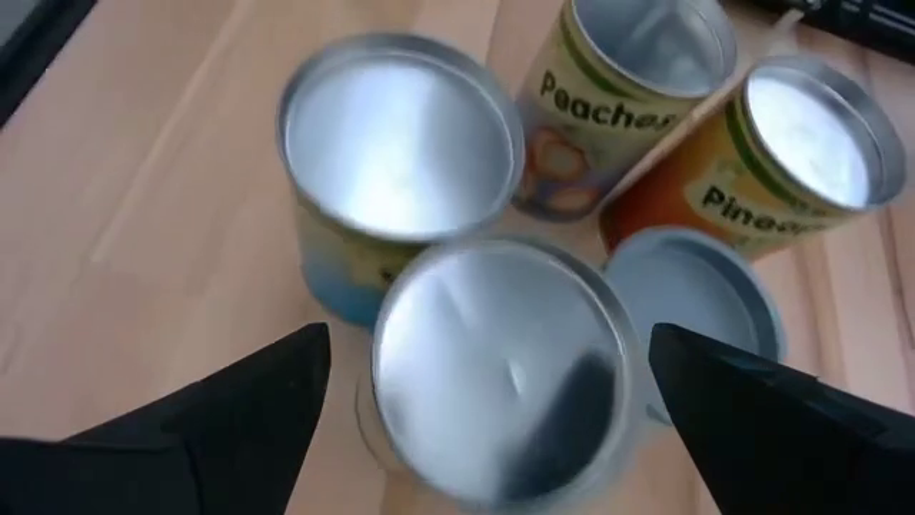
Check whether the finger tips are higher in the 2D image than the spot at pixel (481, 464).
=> yes
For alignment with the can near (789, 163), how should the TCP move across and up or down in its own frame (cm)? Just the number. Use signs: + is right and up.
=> +10.4, +3.2
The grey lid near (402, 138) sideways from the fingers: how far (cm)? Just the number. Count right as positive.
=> -2.5
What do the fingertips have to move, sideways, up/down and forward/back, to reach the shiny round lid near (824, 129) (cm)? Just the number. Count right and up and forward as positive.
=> +12.3, +4.2, +7.7
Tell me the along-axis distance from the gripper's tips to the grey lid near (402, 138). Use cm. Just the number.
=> 3.9
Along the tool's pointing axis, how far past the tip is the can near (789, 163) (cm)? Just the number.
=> 6.2
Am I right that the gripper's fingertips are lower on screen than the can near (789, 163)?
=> yes
